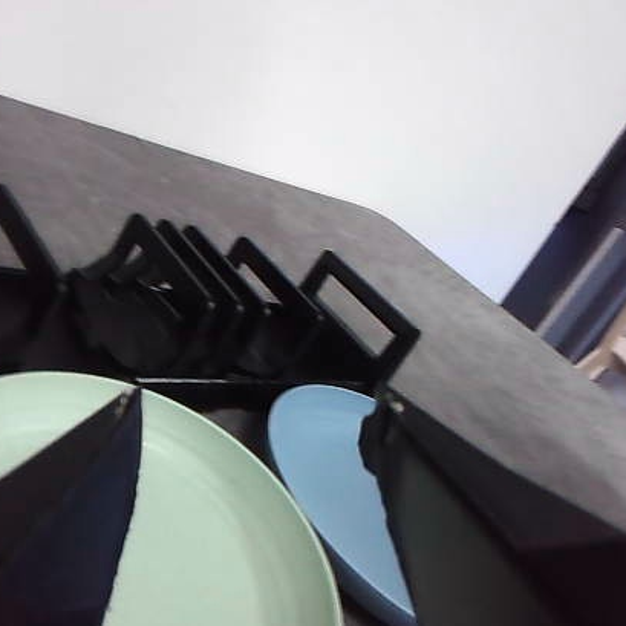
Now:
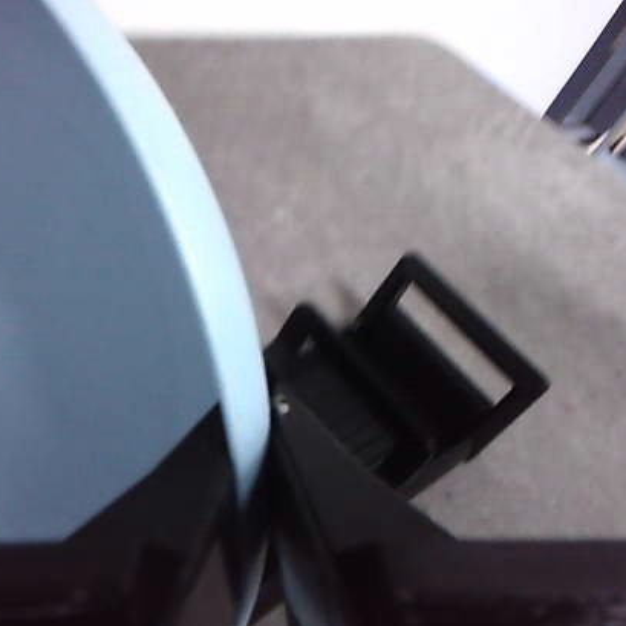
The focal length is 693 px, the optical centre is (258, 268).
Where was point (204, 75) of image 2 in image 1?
[193, 173]
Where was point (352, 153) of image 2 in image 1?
[302, 243]
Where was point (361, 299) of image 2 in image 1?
hidden
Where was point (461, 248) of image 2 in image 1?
hidden
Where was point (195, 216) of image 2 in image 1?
out of view
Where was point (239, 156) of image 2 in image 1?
[211, 215]
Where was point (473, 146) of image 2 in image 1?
[404, 272]
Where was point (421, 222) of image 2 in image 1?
hidden
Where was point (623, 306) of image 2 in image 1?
[516, 388]
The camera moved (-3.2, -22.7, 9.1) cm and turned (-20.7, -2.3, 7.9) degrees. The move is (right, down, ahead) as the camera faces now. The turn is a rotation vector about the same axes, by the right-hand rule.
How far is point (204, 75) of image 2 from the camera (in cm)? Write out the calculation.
Same point in image 1: (193, 173)
Lens distortion: small
Without the rotation = (193, 173) rotated by (20.7, 2.3, -7.9) degrees = (182, -97)
Disparity in y = -97 - 75 = -172 px
Pixels from centre = -97 - 268 = -365 px
Depth = (focal length * move down - pixels from centre * move ahead) / disparity = (693 * (-22.7) - (-365) * 9.1) / (-172) = (-15731.1 - (-3321.5)) / (-172) = -12409.6 / (-172) = 72.1 cm
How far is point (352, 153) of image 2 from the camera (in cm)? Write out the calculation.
Same point in image 1: (302, 243)
Lens distortion: small
Without the rotation = (302, 243) rotated by (20.7, 2.3, -7.9) degrees = (313, -31)
Disparity in y = -31 - 153 = -184 px
Pixels from centre = -31 - 268 = -299 px
Depth = (focal length * move down - pixels from centre * move ahead) / disparity = (693 * (-22.7) - (-299) * 9.1) / (-184) = (-15731.1 - (-2720.9)) / (-184) = -13010.2 / (-184) = 70.7 cm
